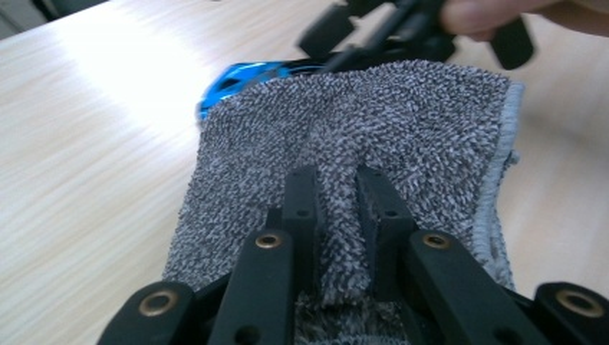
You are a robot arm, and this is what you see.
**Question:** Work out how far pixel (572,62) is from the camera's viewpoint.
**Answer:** Maybe 26.2 cm.

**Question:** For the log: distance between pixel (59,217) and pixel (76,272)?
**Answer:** Best guess: 4.2 cm.

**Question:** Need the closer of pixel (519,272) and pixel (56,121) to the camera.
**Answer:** The nearer one is pixel (519,272).

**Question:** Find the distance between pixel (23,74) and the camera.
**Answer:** It's 27.4 cm away.

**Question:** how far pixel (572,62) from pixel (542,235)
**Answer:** Estimated: 18.6 cm.

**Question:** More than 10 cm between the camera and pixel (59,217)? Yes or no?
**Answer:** yes

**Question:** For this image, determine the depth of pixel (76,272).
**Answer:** About 16.4 cm from the camera.

